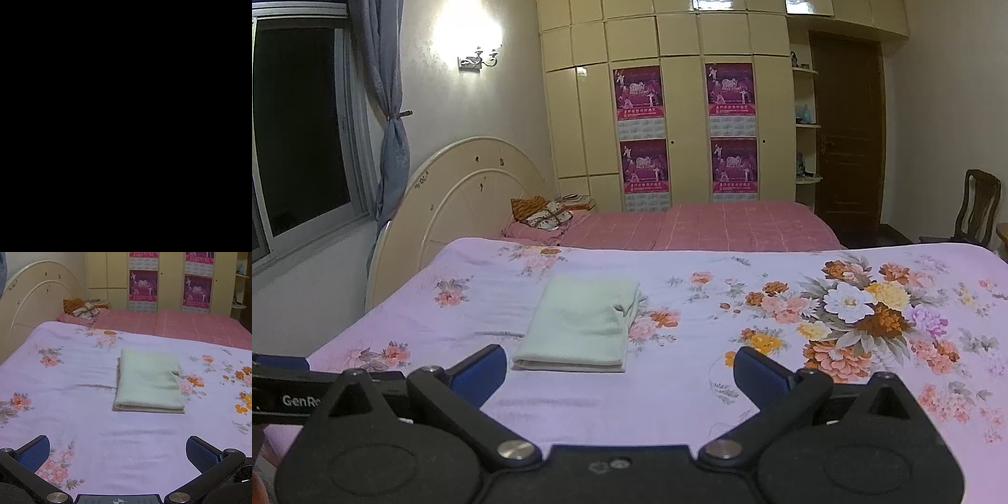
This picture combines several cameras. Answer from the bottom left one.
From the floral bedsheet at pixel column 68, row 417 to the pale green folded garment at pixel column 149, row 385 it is 25 centimeters.
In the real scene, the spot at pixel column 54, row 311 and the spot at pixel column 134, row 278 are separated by 135 centimeters, point to point.
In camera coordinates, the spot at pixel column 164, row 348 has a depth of 85 centimeters.
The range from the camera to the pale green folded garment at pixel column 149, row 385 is 60 centimeters.
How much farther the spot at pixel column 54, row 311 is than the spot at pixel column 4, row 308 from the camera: 72 centimeters.
